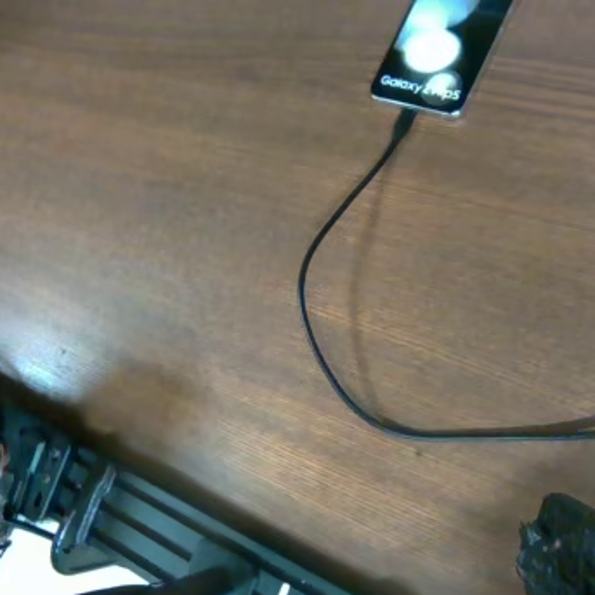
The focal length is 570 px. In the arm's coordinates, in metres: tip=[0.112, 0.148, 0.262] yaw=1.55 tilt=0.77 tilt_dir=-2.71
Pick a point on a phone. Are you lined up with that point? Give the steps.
Phone: pixel (436, 59)
Where the gripper would land if lowered straight down: (447, 473)
Offset right in the picture ≈ 0.012 m
Offset up in the picture ≈ 0.284 m
Picture right, in the arm's axes = (cos(yaw), sin(yaw)) = (cos(1.55), sin(1.55)) = (0.021, 1.000)
Picture up, in the arm's axes = (-sin(yaw), cos(yaw)) = (-1.000, 0.021)
Move = offset right × picture right + offset up × picture up = 0.012 × (0.021, 1.000) + 0.284 × (-1.000, 0.021) = (-0.284, 0.018) m
New position = tip + move = (0.112, 0.148) + (-0.284, 0.018) = (-0.172, 0.166) m
Length of the move = √((-0.284)² + 0.018²) = 0.285 m
Lined up (within 0.02 m)? 0.285 ≥ 0.02, so no
